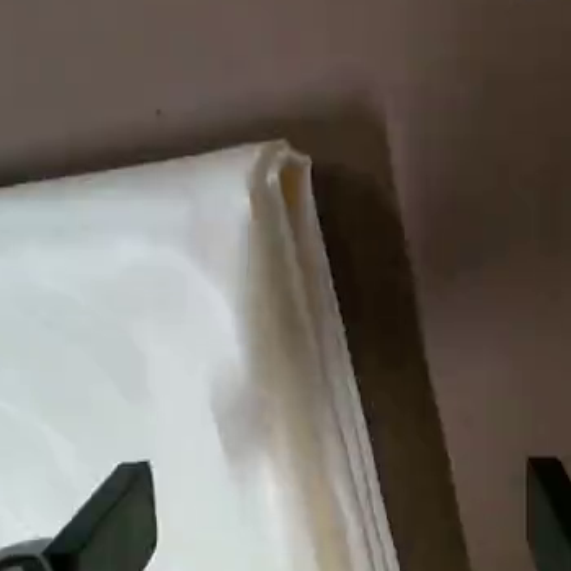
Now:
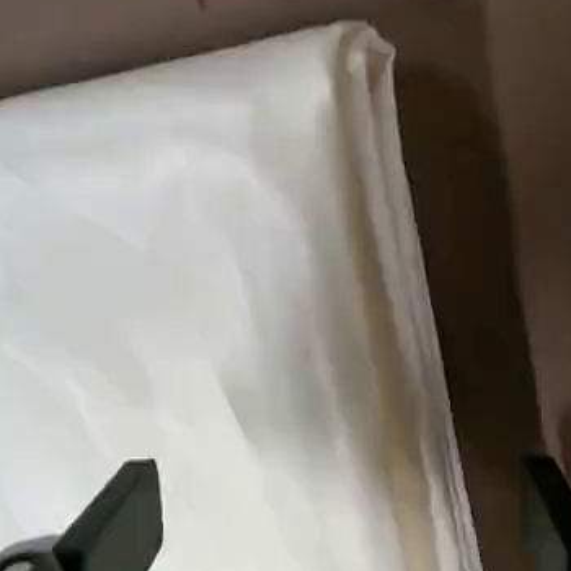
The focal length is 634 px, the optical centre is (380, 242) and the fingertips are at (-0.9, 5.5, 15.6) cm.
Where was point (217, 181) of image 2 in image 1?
[164, 266]
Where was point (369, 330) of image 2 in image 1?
[295, 370]
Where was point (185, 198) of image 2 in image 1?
[137, 277]
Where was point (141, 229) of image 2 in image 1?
[101, 301]
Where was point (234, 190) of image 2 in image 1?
[177, 273]
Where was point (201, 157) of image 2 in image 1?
[149, 246]
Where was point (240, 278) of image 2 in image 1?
[184, 342]
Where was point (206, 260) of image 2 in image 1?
[160, 327]
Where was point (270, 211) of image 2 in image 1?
[210, 289]
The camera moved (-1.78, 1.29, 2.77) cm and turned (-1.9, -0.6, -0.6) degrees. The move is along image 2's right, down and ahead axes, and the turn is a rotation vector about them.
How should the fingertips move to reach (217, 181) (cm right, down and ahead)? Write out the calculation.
Same point in image 1: (164, 266)
Lens distortion: small
Corrected for the turn = (164, 266) rotated by (1.9, 0.6, 0.6) degrees = (171, 243)
Shift in y = 243 - 181 = 62 px
Pixels from centre = 243 - 242 = 1 px
Depth = (focal length * move down - pixels from centre * move ahead) / shift = (634 * 1.29 - 1 * 2.77) / 62 = (817.86 - 2.77) / 62 = 815.09 / 62 = 13.1 cm
Right of the camera = (x - centre x) * depth / focal length = (217 - 380) * 13.1 / 634 = -3.4 cm
Down from the camera = (y - centre y) * depth / focal length = (181 - 242) * 13.1 / 634 = -1.3 cm
From the fingertips = (right, down, depth) - fingertips = (-3.4, -1.3, 13.1) - (-0.9, 5.5, 15.6) = (-2.5, -6.8, -2.5) cm
Would closing now pinch that exact spot? no
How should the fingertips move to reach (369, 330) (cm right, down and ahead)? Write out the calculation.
Same point in image 1: (295, 370)
Lens distortion: small
Corrected for the turn = (295, 370) rotated by (1.9, 0.6, 0.6) degrees = (301, 347)
Shift in x = 301 - 369 = -68 px
Pixels from centre = 301 - 380 = -79 px
Depth = (focal length * move right - pixels from centre * move ahead) / shift = (634 * (-1.78) - (-79) * 2.77) / (-68) = (-1128.52 - (-218.83)) / (-68) = -909.69 / (-68) = 13.4 cm
Right of the camera = (x - centre x) * depth / focal length = (369 - 380) * 13.4 / 634 = -0.2 cm
Down from the camera = (y - centre y) * depth / focal length = (330 - 242) * 13.4 / 634 = 1.9 cm
From the fingertips = (right, down, depth) - fingertips = (-0.2, 1.9, 13.4) - (-0.9, 5.5, 15.6) = (0.7, -3.6, -2.2) cm
Would closing now pinch that exact spot? no
